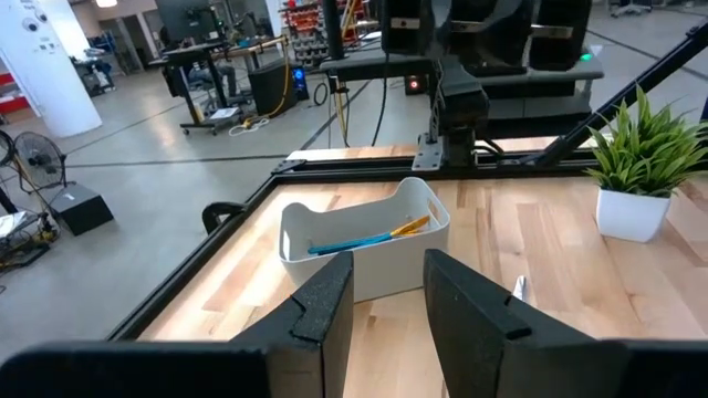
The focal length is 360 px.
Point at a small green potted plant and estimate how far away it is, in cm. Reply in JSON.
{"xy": [653, 153], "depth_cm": 37.8}
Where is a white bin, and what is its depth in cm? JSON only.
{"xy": [387, 260], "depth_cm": 39.2}
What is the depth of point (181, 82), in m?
4.480
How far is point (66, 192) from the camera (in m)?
3.218
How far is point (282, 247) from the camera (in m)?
0.419
